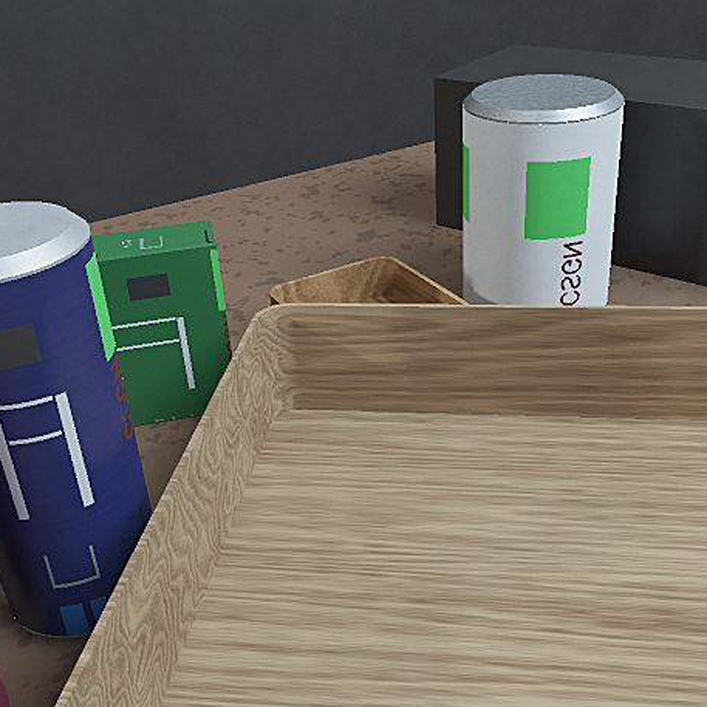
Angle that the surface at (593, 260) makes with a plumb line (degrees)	0
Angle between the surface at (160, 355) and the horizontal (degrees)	90
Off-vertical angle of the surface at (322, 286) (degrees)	0
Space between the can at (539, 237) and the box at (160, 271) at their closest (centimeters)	13
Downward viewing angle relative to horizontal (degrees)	29
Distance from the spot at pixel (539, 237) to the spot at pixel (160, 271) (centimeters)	18
